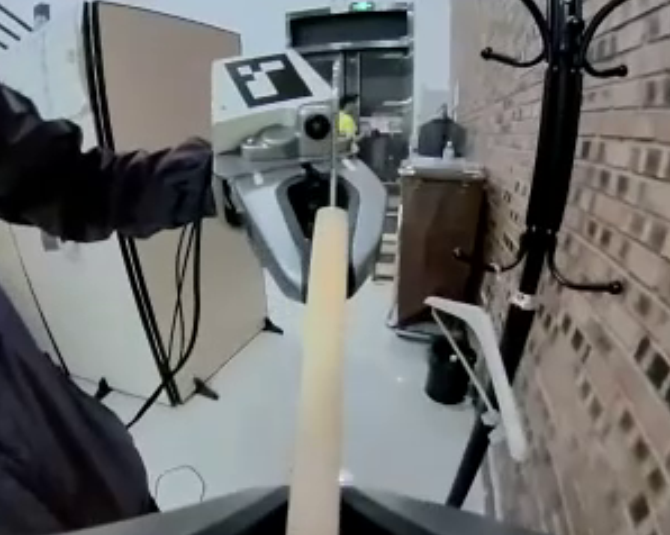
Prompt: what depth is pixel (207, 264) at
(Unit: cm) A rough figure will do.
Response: 173 centimeters

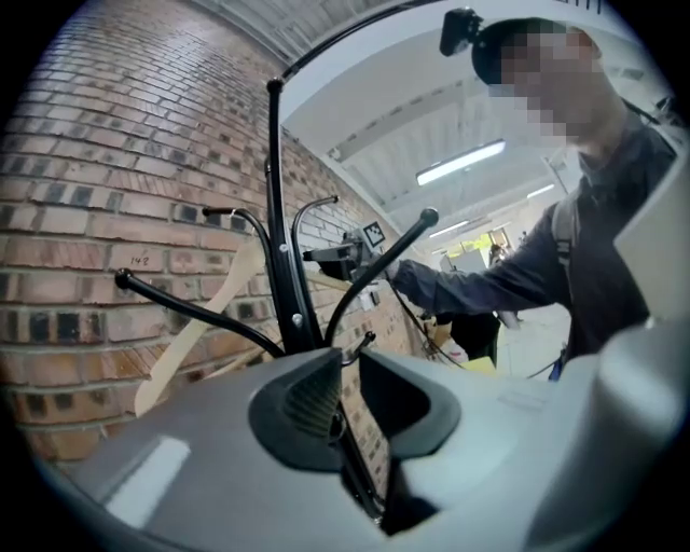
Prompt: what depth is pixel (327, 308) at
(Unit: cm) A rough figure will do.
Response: 61 centimeters

